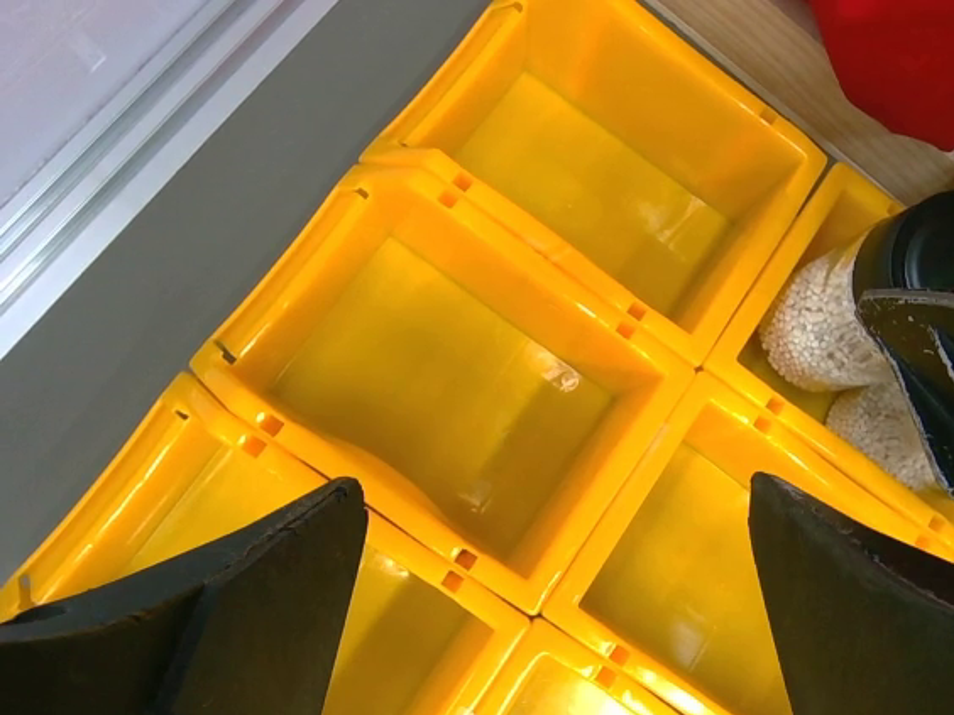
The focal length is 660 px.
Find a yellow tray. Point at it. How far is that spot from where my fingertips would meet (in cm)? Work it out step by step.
Where the fingertips would meet: pixel (554, 491), depth ≈ 14.9 cm
Yellow tray: pixel (577, 119), depth ≈ 35.9 cm
Ahead = object depth - fingertip depth = 35.9 - 14.9 = 21.0 cm
Right of the fingertips ≈ 1.4 cm
Down from the fingertips ≈ -17.6 cm
Total distance = √(ahead² + right² + down²) = √(21.0² + 1.4² + (-17.6)²) = 27.4 cm
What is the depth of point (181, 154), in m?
0.332
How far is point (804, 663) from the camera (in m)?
0.114
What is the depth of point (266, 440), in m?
0.243
